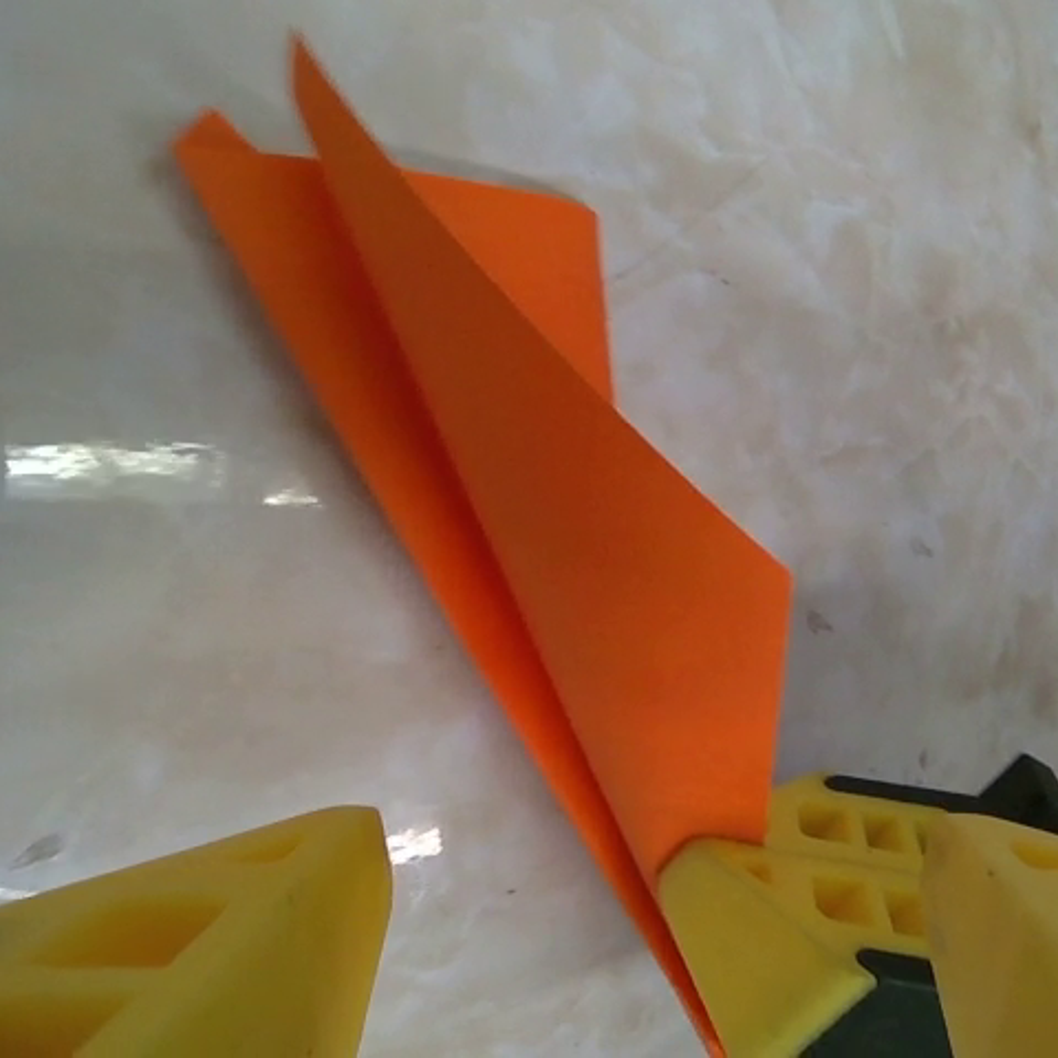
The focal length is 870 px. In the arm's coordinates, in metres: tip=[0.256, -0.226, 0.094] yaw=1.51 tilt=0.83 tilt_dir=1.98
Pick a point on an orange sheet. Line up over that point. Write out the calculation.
Orange sheet: at (349, 274)
Going straight down, the gripper lands at: (337, 693)
Offset right in the picture ≈ 0.000 m
Offset up in the picture ≈ 0.070 m
Picture right, in the arm's axes = (cos(yaw), sin(yaw)) = (cos(1.51), sin(1.51)) = (0.061, 0.998)
Picture up, in the arm's axes = (-sin(yaw), cos(yaw)) = (-0.998, 0.061)
Move = offset right * picture right + offset up * picture up = 0.000 * (0.061, 0.998) + 0.070 * (-0.998, 0.061) = (-0.070, 0.004) m
Goal = tip + move = (0.256, -0.226) + (-0.070, 0.004) = (0.186, -0.222) m
Distance to move = sqrt((-0.070)^2 + 0.004^2) = 0.070 m
Already lined up (within 0.02 m)? 0.070 >= 0.02, so no
